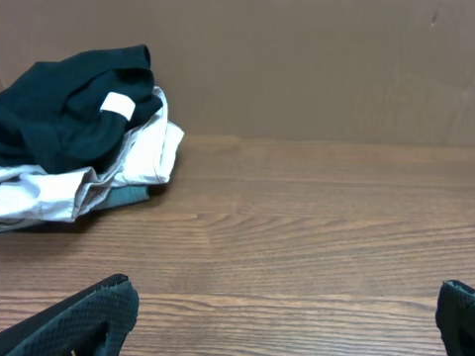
[request] Does the end effector have to travel left to line up with the black garment at pixel (x=41, y=125)?
[reply] yes
[request] The white label is to the right of the end effector, true?
[reply] no
[request] If I'm looking through this camera, how far away is the black garment at pixel (x=41, y=125)? Roughly is fine.
[reply] roughly 317 mm
